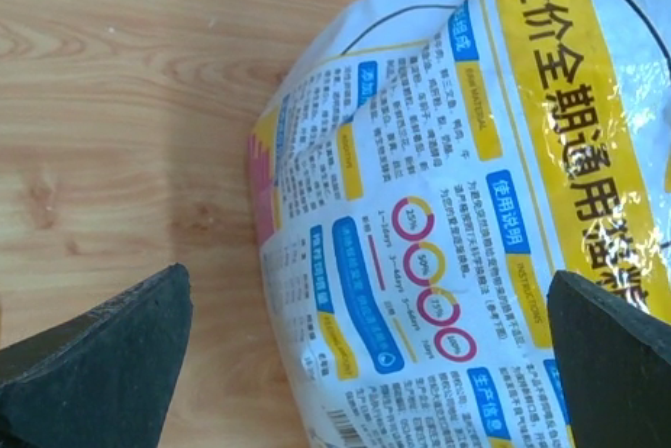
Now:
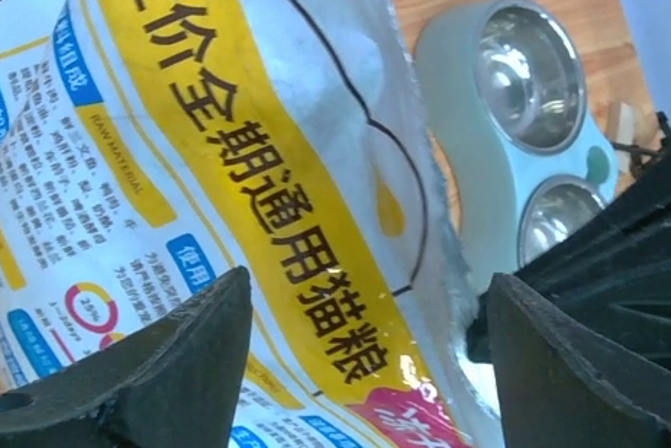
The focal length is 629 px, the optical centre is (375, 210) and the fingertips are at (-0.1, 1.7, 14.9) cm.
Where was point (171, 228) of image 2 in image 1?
[495, 163]
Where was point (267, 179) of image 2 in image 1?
[581, 135]
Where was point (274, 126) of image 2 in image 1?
[601, 91]
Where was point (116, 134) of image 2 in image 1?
[481, 83]
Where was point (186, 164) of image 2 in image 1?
[524, 113]
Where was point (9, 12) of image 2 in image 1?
[400, 22]
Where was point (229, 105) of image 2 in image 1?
[574, 69]
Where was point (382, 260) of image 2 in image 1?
[657, 212]
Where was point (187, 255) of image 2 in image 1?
[500, 187]
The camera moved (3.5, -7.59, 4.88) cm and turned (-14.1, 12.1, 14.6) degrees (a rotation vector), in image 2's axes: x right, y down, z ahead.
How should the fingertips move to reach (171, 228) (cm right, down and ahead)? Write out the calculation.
Same point in image 1: (495, 163)
Lens distortion: small
Without the rotation = (495, 163) rotated by (14.1, -12.1, -14.6) degrees = (328, -9)
Disparity in y = -9 - 228 = -237 px
Pixels from centre = -9 - 210 = -219 px
Depth = (focal length * move down - pixels from centre * move ahead) / disparity = (629 * (-7.59) - (-219) * 4.88) / (-237) = (-4774.11 - (-1068.72)) / (-237) = -3705.39 / (-237) = 15.6 cm
Right of the camera = (x - centre x) * depth / focal length = (171 - 375) * 15.6 / 629 = -5.1 cm
Down from the camera = (y - centre y) * depth / focal length = (228 - 210) * 15.6 / 629 = 0.4 cm
From the fingertips = (right, down, depth) - fingertips = (-5.1, 0.4, 15.6) - (-0.1, 1.7, 14.9) = (-5.0, -1.3, 0.7) cm
Between the fingers? maybe
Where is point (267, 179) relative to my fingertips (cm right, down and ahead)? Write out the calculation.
Same point in image 1: (581, 135)
Lens distortion: small
Without the rotation = (581, 135) rotated by (14.1, -12.1, -14.6) degrees = (405, -57)
Disparity in y = -57 - 179 = -236 px
Pixels from centre = -57 - 210 = -267 px
Depth = (focal length * move down - pixels from centre * move ahead) / disparity = (629 * (-7.59) - (-267) * 4.88) / (-236) = (-4774.11 - (-1302.96)) / (-236) = -3471.15 / (-236) = 14.7 cm
Right of the camera = (x - centre x) * depth / focal length = (267 - 375) * 14.7 / 629 = -2.5 cm
Down from the camera = (y - centre y) * depth / focal length = (179 - 210) * 14.7 / 629 = -0.7 cm
From the fingertips = (right, down, depth) - fingertips = (-2.5, -0.7, 14.7) - (-0.1, 1.7, 14.9) = (-2.4, -2.4, -0.2) cm
Between the fingers? no
